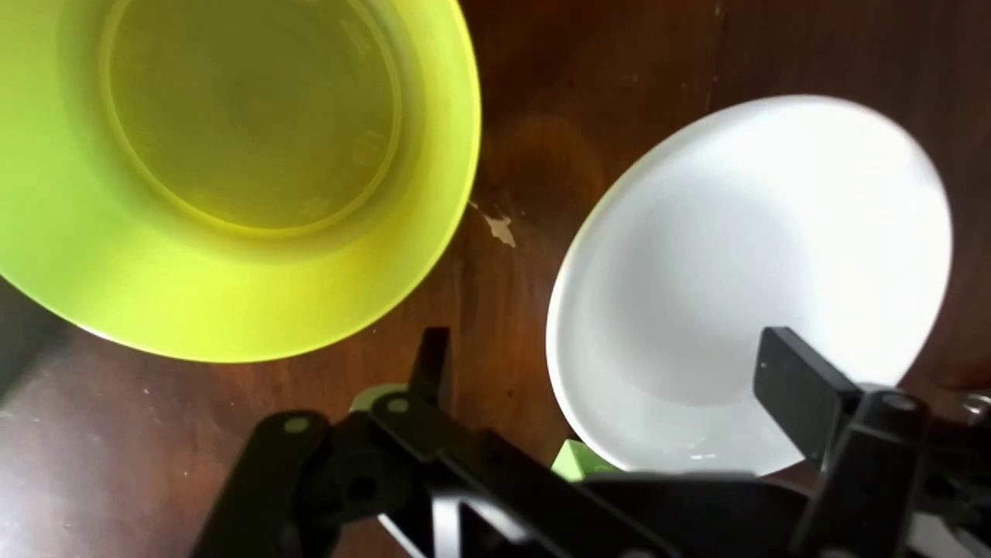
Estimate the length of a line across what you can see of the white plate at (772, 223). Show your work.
Physical span ≈ 13.4 cm
Opposite edges: (572, 425), (921, 149)
Span in the image = √((921 - 572)² + (425 - 149)²) = 445 px
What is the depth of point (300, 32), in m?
0.162
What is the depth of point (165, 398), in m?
0.200
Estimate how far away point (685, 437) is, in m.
0.214
